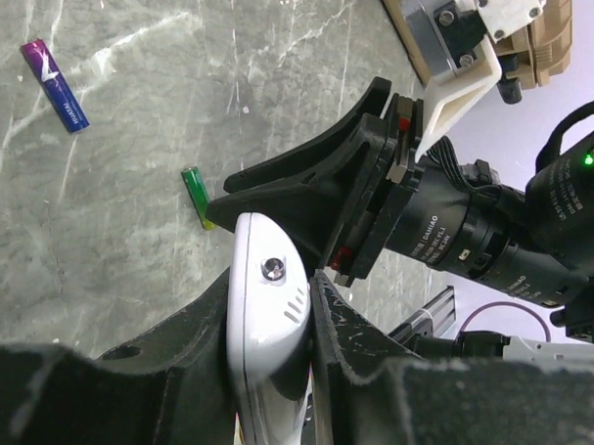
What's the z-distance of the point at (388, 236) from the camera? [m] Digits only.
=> 0.212
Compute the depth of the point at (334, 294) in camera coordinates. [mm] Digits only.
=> 115
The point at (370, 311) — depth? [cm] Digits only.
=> 52.0
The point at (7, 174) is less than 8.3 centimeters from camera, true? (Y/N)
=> N
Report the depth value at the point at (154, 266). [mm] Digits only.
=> 254
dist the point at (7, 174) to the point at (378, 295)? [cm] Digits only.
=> 43.9
